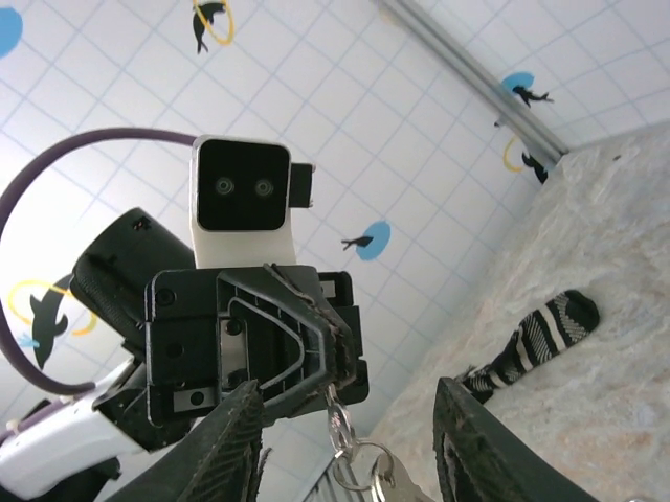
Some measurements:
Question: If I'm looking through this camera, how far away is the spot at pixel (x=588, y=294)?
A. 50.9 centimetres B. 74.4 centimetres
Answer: A

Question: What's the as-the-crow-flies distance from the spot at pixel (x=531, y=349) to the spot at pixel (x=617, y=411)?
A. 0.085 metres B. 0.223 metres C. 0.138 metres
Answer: C

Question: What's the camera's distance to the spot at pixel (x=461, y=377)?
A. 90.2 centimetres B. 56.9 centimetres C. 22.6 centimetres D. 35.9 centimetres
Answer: B

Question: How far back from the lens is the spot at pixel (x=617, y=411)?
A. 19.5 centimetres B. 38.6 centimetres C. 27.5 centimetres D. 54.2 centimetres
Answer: B

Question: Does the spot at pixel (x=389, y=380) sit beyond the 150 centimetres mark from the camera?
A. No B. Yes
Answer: A

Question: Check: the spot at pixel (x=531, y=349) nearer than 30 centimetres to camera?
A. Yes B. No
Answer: B

